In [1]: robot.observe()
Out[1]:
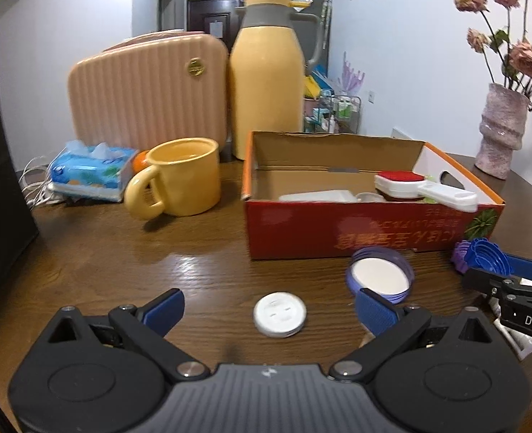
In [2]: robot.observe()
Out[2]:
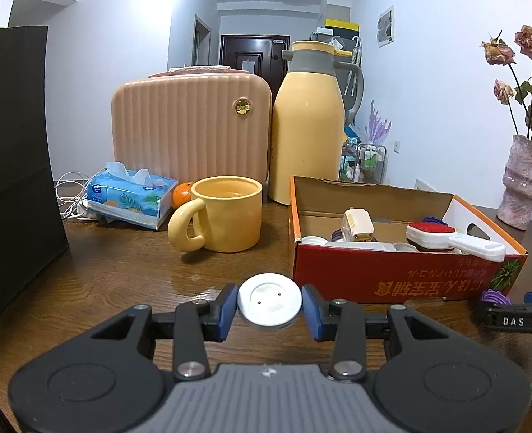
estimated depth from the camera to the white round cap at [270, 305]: 13.6 cm
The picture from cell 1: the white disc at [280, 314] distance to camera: 20.5 cm
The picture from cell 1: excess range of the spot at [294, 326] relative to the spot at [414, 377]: 14.5 cm
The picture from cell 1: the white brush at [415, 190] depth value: 28.6 cm
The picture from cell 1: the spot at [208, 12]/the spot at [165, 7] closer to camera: The spot at [165, 7]
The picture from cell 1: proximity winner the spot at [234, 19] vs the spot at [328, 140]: The spot at [328, 140]
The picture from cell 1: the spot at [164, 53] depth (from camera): 35.6 cm
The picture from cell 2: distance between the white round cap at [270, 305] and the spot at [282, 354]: 9.9 cm
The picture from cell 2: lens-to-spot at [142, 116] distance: 42.5 cm
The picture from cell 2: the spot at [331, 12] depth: 280.7 cm
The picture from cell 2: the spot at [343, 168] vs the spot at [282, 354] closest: The spot at [282, 354]
